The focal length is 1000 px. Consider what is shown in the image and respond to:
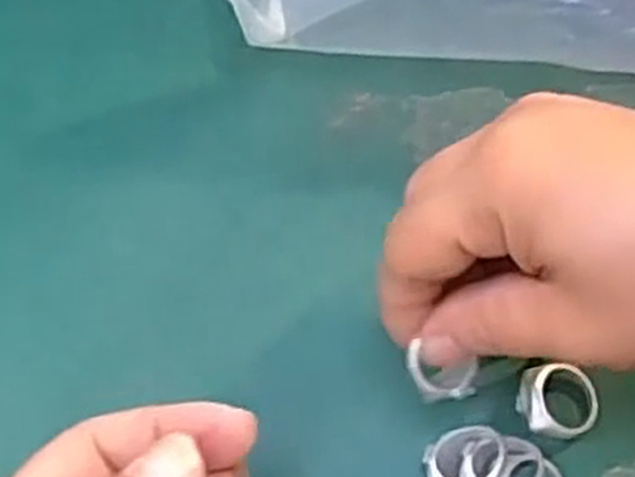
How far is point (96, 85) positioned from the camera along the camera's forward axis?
36.4 centimetres

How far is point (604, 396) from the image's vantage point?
0.310m

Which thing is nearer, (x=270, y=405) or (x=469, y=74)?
(x=270, y=405)

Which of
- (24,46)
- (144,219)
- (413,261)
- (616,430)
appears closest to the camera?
(413,261)

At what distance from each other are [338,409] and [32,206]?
0.123 meters

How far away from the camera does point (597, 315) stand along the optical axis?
0.760ft

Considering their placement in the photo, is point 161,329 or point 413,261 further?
point 161,329

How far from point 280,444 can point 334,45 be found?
13.9cm

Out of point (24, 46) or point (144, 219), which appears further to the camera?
point (24, 46)

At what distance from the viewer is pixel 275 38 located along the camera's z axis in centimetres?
35.3

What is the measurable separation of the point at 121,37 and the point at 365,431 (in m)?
0.171

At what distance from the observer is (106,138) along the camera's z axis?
0.353 meters

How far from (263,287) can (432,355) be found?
7.1 cm

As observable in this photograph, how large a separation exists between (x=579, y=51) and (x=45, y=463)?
219 millimetres

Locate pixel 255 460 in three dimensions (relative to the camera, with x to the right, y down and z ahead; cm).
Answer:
(-1.7, 6.4, 30.6)

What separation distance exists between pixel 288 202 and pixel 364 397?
71 millimetres

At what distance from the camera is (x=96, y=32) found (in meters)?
0.377

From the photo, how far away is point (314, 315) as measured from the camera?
32.5cm

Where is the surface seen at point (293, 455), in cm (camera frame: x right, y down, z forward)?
(-0.6, 6.3, 30.6)

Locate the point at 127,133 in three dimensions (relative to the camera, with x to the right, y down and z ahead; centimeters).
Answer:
(-6.5, -3.7, 35.4)

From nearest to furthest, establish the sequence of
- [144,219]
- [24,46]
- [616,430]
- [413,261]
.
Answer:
1. [413,261]
2. [616,430]
3. [144,219]
4. [24,46]

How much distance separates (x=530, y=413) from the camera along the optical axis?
0.301m

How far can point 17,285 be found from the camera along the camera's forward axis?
1.100 feet
